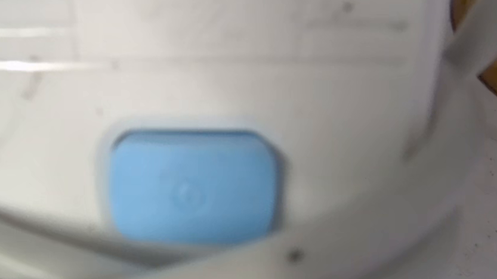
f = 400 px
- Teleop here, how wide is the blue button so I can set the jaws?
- Looks like 1.4 centimeters.
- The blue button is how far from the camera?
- It's 5.2 centimeters away.
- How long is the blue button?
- It comes to about 2.2 centimeters.
